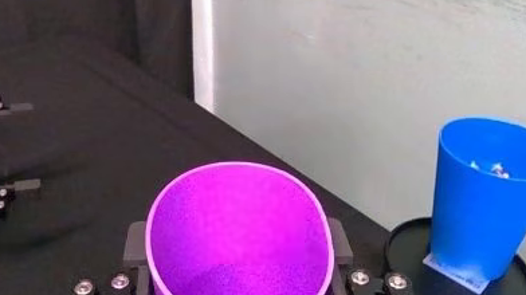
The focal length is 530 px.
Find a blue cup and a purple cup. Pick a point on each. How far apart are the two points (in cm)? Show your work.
Blue cup: pixel (494, 185), depth ~ 27.3 cm
Purple cup: pixel (240, 255), depth ~ 17.3 cm
Difference in the image plane ~ 14.0 cm
Depth difference = 27.3 - 17.3 = 10.0 cm
Total distance = sqrt(difference in the image plane**2 + depth difference**2) = sqrt(14.0**2 + 10.0**2) = 17.2 cm
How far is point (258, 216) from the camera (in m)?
0.168
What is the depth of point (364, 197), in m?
0.877
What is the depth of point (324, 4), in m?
0.839
